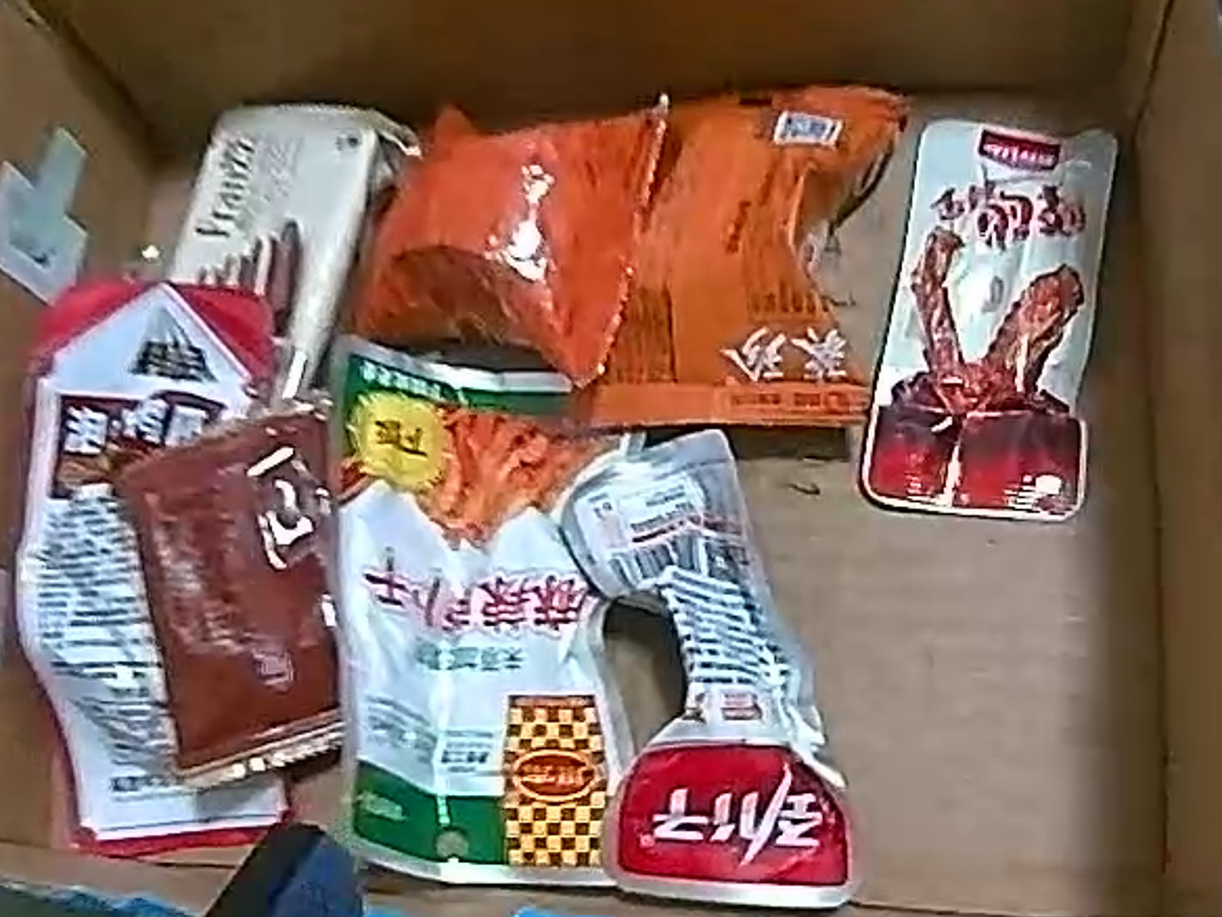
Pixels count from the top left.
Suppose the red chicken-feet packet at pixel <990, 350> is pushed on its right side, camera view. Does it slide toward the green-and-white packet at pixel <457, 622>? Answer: Yes
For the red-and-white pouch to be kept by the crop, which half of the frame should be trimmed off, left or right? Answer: Right
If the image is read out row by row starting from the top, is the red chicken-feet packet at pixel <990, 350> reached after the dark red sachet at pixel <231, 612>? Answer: No
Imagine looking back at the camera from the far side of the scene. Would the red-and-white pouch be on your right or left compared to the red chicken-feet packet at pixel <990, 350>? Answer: Right
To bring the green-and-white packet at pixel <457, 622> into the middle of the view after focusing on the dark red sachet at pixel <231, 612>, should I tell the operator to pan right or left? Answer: Right
